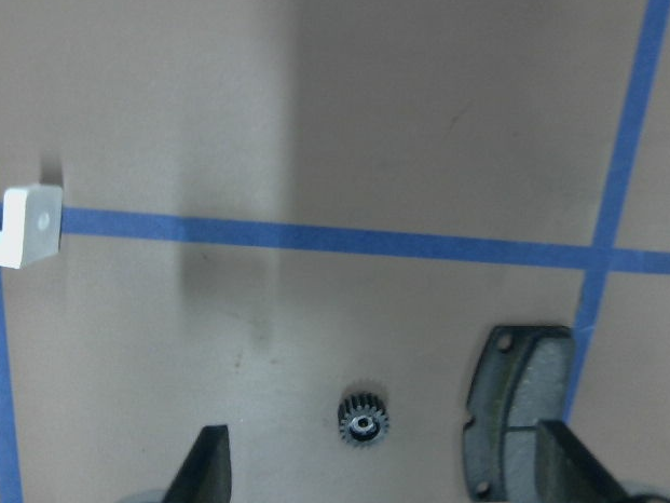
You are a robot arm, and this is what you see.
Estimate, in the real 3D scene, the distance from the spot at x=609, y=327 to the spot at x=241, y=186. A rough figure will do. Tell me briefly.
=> The distance is about 0.17 m.
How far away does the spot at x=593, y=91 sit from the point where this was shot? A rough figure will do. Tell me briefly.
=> It's 0.19 m away.
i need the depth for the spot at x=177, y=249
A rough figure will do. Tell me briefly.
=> 0.19 m or so.
